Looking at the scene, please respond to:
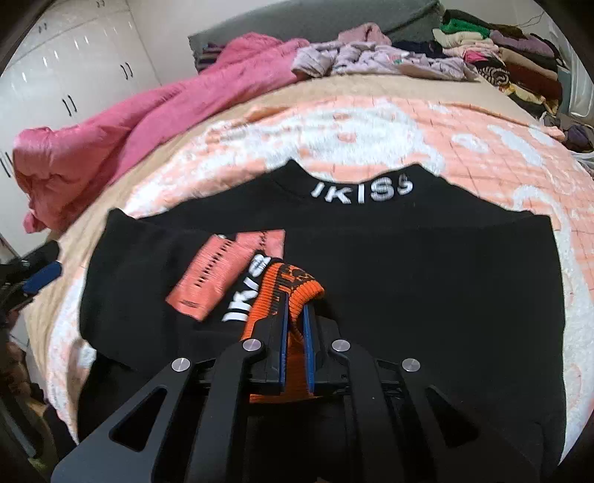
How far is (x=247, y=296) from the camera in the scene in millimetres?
144

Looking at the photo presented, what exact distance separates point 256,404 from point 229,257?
103 mm

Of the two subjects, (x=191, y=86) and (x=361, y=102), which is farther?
(x=191, y=86)

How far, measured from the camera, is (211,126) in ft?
1.608

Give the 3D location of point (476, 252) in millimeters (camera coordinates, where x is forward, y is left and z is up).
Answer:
(125, -129, -6)

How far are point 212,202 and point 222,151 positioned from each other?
173 mm

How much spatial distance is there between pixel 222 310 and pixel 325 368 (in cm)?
9.4

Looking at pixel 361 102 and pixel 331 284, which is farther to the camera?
pixel 361 102

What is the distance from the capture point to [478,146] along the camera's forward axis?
0.735 ft

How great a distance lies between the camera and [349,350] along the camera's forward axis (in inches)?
2.85

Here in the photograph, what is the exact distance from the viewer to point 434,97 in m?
0.379

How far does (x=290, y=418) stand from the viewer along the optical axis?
9.7cm

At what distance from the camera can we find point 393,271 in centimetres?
13.8

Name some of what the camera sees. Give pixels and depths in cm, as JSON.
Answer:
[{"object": "small black sweater", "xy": [371, 268], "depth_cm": 14.3}]

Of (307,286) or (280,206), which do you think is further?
(280,206)

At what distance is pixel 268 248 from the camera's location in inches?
6.77

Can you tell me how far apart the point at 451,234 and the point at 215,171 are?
0.303 m

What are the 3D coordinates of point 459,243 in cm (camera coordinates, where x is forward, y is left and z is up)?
(13.4, -11.8, 0.0)
